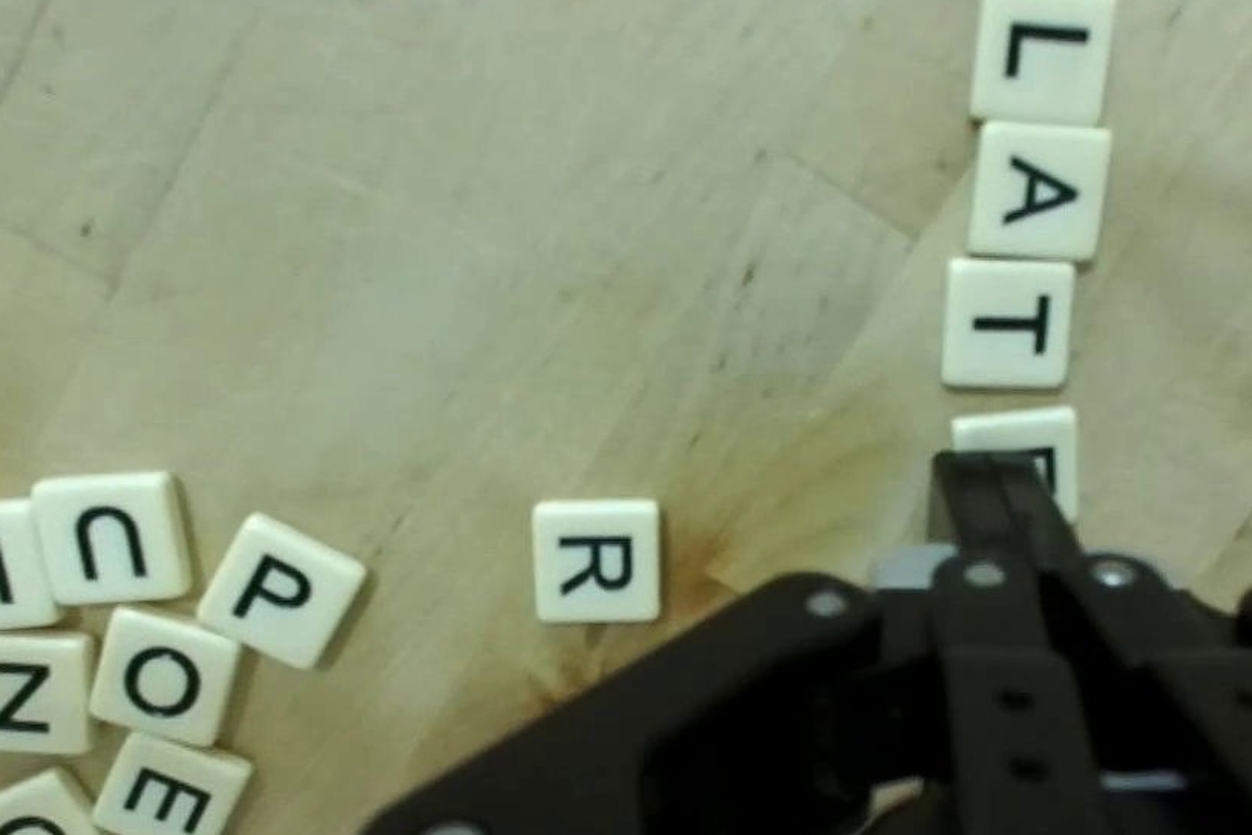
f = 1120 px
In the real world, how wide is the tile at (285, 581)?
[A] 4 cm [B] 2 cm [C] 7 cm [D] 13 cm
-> [B]
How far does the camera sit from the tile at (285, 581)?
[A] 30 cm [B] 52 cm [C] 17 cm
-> [C]
